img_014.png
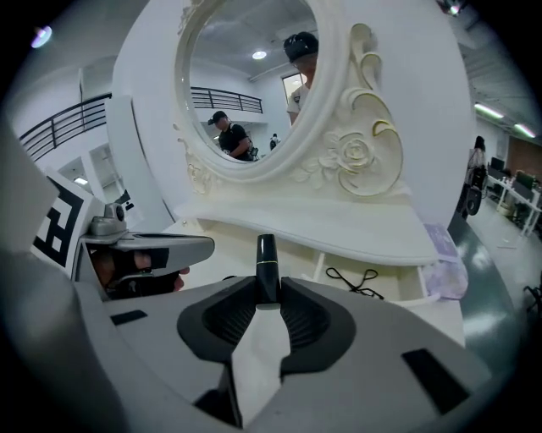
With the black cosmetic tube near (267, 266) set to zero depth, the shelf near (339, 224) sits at 6.8 cm.
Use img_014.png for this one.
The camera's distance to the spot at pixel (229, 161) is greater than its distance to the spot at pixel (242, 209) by 4.7 cm.
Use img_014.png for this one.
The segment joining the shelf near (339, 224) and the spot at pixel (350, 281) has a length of 9.4 cm.
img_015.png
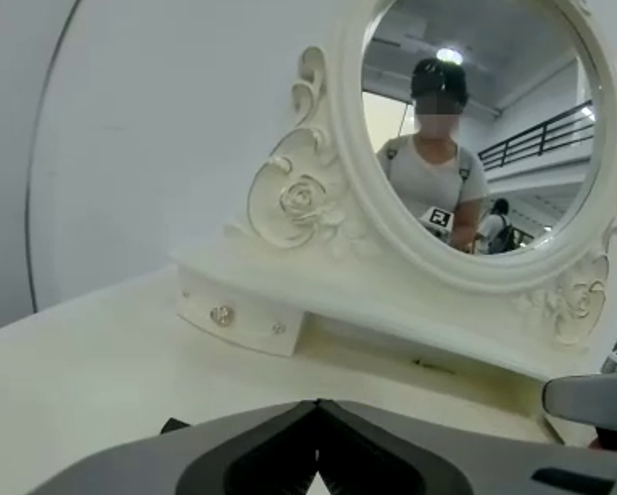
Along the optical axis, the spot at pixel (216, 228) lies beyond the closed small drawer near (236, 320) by 12.4 cm.
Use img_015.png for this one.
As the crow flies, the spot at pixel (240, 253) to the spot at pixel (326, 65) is 30.0 cm.
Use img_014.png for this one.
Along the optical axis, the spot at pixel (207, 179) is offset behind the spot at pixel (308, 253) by 16.7 cm.
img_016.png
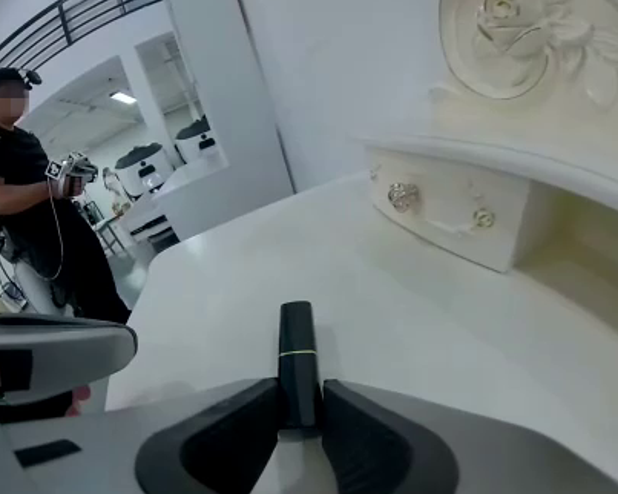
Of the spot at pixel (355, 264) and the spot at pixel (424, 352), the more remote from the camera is the spot at pixel (355, 264).
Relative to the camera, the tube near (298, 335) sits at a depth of 11.8 cm.
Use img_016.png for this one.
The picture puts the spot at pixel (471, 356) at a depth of 10.1 cm.
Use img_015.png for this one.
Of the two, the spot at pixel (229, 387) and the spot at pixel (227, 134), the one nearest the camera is the spot at pixel (229, 387).
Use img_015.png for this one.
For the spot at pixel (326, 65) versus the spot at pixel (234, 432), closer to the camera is the spot at pixel (234, 432).
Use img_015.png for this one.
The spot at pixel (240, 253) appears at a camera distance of 35.8 cm.
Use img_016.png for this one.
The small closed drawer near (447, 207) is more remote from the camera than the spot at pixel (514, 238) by 3.5 cm.
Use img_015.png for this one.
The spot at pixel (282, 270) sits 34.3 cm from the camera.
